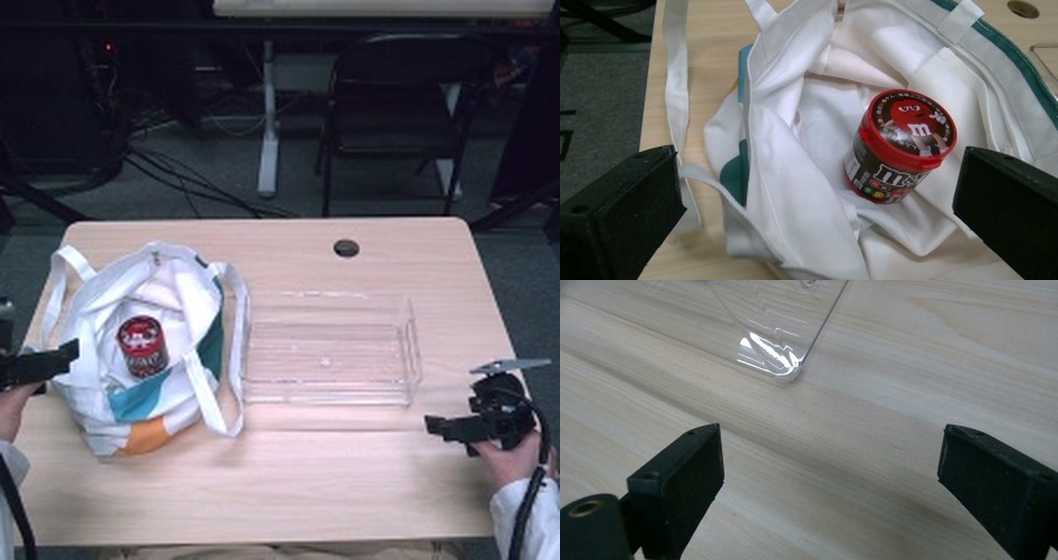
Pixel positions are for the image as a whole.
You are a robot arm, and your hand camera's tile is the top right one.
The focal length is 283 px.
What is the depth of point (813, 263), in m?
0.164
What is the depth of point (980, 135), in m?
0.252
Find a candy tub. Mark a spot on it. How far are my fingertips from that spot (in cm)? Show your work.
Where the fingertips would meet: pixel (822, 160), depth ≈ 11.2 cm
Candy tub: pixel (897, 147), depth ≈ 18.5 cm
Ahead = object depth - fingertip depth = 18.5 - 11.2 = 7.3 cm
Right of the fingertips ≈ 5.6 cm
Down from the fingertips ≈ -0.8 cm
Total distance = √(ahead² + right² + down²) = √(7.3² + 5.6² + (-0.8)²) = 9.2 cm
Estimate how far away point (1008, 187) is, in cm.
7.4
